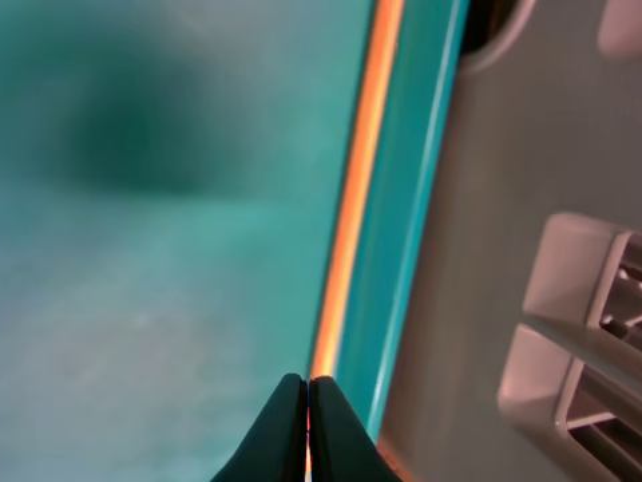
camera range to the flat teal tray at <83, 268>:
4.9 inches
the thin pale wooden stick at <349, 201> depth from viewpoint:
5.8 inches
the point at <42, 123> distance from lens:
4.3 inches
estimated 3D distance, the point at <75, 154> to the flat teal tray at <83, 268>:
1.3 inches
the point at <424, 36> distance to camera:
5.1 inches
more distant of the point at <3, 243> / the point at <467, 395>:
The point at <467, 395>
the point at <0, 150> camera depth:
4.2 inches
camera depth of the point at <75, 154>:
4.5 inches
